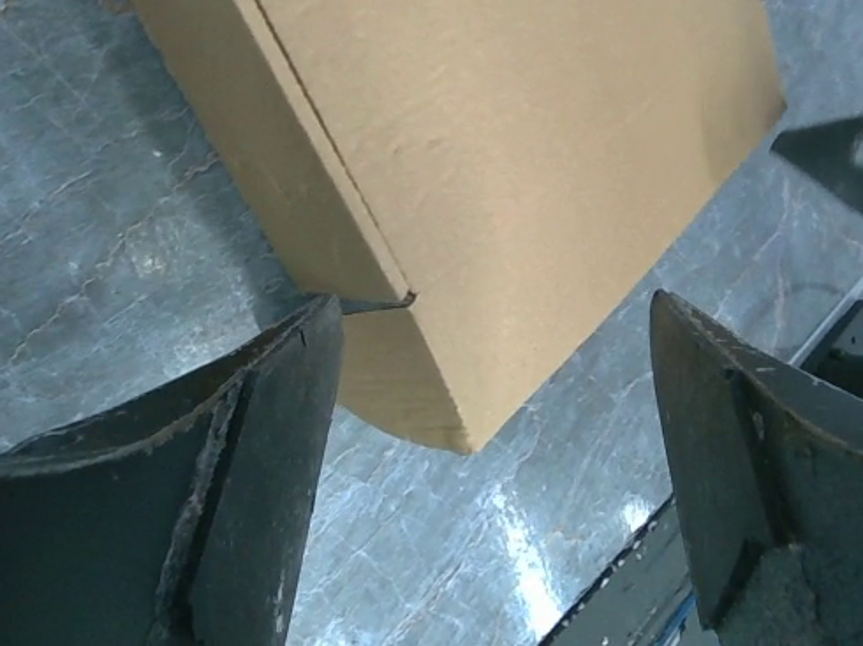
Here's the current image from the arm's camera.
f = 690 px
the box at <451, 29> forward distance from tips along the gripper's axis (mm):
95
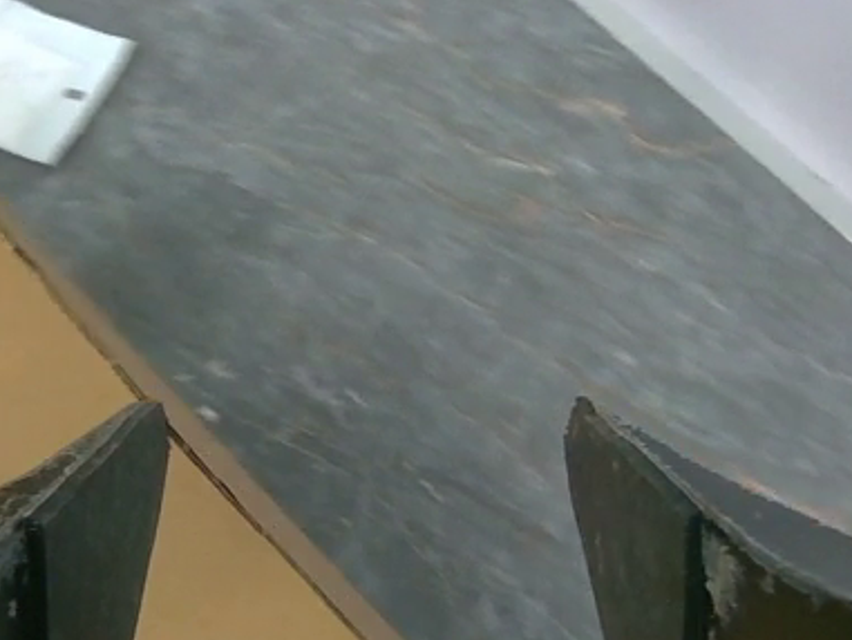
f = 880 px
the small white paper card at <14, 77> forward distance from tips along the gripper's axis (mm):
352
